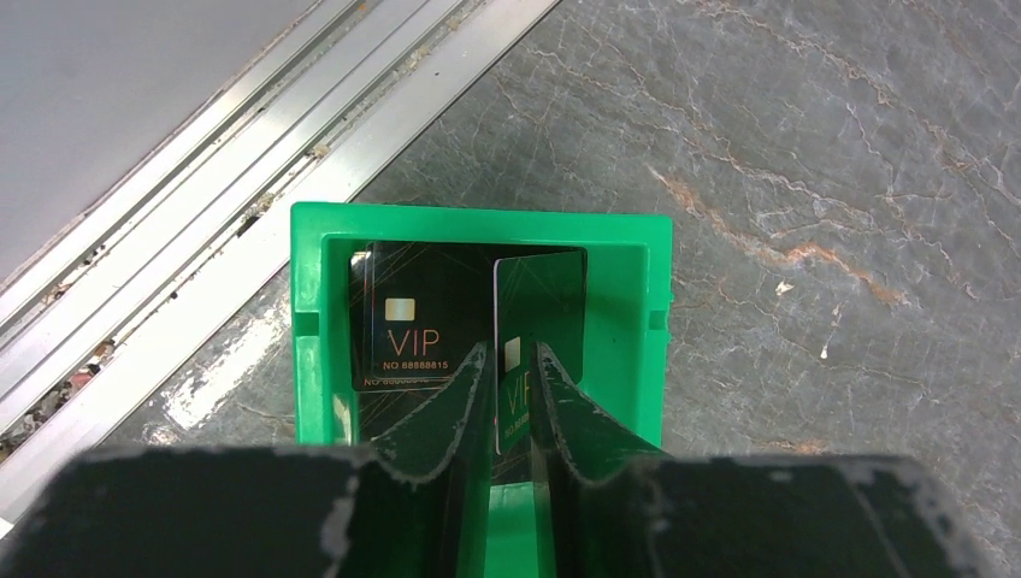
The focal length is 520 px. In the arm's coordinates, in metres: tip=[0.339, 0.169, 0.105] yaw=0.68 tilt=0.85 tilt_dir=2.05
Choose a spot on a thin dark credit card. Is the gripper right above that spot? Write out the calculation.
Thin dark credit card: at (541, 279)
Spot straight below the gripper: (479, 330)
Offset right in the image ≈ 0.021 m
Offset up in the image ≈ 0.019 m
Image right, in the arm's axes = (cos(yaw), sin(yaw)) = (cos(0.68), sin(0.68)) = (0.778, 0.629)
Image up, in the arm's axes = (-sin(yaw), cos(yaw)) = (-0.629, 0.778)
Move = offset right × image right + offset up × image up = 0.021 × (0.778, 0.629) + 0.019 × (-0.629, 0.778) = (0.004, 0.028) m
New position = tip + move = (0.339, 0.169) + (0.004, 0.028) = (0.343, 0.197) m
Distance to move = √(0.004² + 0.028²) = 0.028 m
Lined up (within 0.02 m)? 0.028 ≥ 0.02, so no
